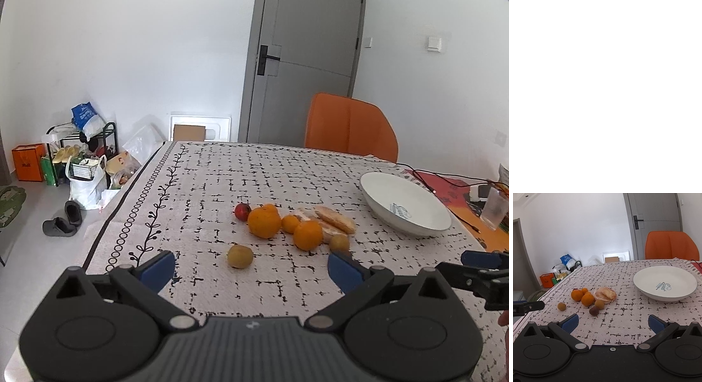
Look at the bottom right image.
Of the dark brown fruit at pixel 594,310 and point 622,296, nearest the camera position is the dark brown fruit at pixel 594,310.
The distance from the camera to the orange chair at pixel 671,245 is seventy-two centimetres.
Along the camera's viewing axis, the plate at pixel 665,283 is thirty-two centimetres out.
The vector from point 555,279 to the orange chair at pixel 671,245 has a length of two hundred twenty-one centimetres.
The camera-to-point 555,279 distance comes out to two hundred seventeen centimetres.
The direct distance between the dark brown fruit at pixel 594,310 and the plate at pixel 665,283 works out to twenty-four centimetres.
